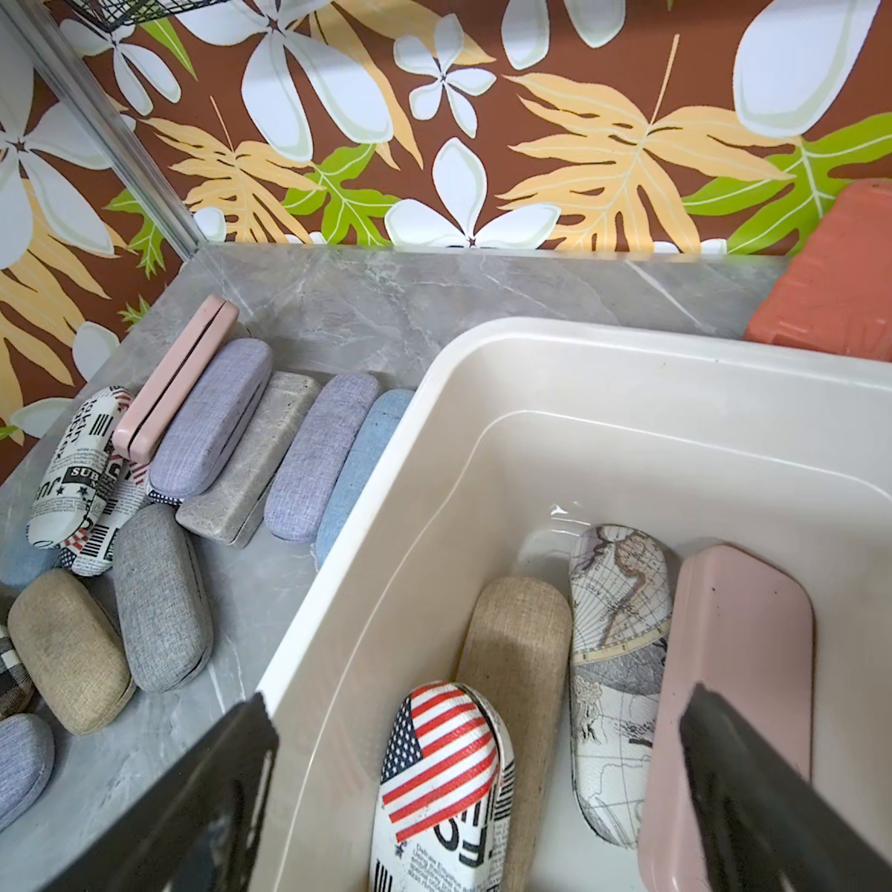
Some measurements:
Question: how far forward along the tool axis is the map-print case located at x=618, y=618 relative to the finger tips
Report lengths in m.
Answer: That'd be 0.158 m.

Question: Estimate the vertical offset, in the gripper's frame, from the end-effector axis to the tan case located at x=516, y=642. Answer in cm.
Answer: The TCP, moving up or down in the gripper's frame to center on the tan case located at x=516, y=642, needs to go 13.6 cm down.

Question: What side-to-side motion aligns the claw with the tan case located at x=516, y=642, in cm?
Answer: 3.0 cm right, more or less.

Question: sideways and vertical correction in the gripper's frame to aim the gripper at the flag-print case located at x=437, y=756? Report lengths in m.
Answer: The gripper should go 0.012 m left and 0.127 m down.

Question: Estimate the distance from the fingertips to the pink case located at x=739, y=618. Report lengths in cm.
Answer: It's 23.1 cm.

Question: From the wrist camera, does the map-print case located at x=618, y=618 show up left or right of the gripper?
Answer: Right!

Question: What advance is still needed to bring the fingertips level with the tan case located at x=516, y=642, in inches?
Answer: Roughly 5.9 in ahead of the tips.

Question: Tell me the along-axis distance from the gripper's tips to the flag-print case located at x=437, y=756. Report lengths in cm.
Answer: 7.9 cm forward.

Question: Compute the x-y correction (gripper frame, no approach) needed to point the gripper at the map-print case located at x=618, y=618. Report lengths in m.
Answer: The sideways and vertical offset from the gripper's axis to the map-print case located at x=618, y=618 is 0.090 m right and 0.128 m down.

